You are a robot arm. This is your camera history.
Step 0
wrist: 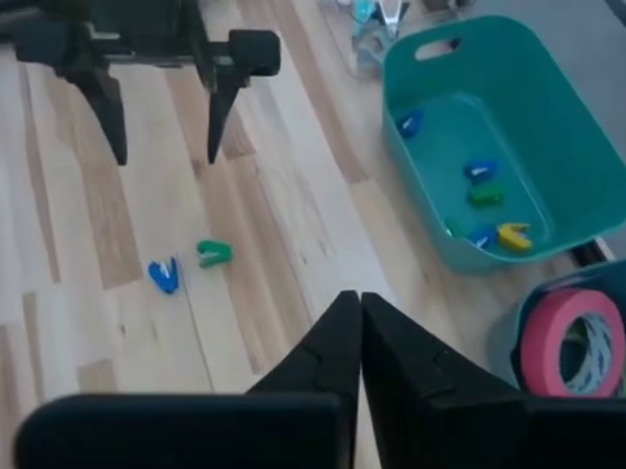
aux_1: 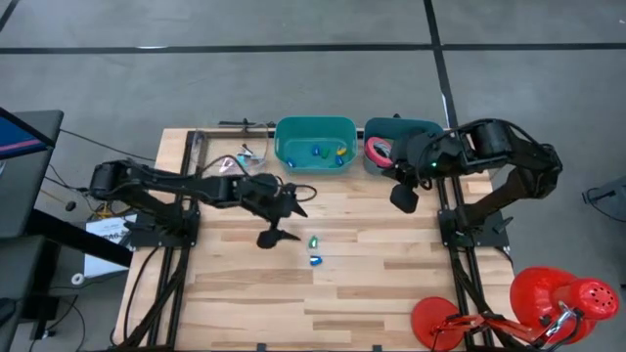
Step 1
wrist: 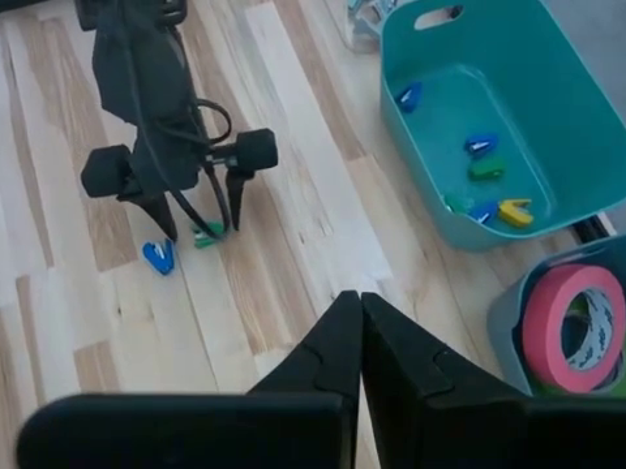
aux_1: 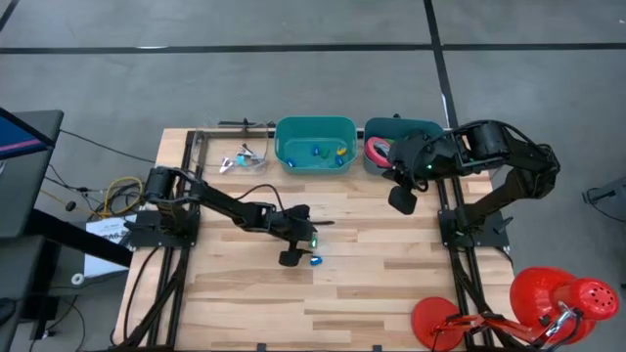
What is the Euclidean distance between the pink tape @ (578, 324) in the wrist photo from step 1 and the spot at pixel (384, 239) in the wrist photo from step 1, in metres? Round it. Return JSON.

{"answer_m": 0.22}

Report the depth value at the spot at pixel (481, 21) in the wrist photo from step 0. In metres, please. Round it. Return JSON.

{"answer_m": 0.48}

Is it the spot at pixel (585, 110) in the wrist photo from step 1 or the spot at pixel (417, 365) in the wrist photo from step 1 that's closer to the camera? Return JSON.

{"answer": "spot at pixel (417, 365) in the wrist photo from step 1"}

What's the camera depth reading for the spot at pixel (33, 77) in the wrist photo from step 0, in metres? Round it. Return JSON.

{"answer_m": 0.59}

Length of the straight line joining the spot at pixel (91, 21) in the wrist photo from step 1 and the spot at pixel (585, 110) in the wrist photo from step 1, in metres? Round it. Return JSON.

{"answer_m": 0.47}

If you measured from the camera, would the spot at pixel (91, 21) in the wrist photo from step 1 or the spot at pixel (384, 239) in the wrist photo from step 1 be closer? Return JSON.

{"answer": "spot at pixel (91, 21) in the wrist photo from step 1"}

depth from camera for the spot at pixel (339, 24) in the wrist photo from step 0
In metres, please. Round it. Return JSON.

{"answer_m": 0.62}

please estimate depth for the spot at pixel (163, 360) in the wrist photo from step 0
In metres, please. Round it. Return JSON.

{"answer_m": 0.46}

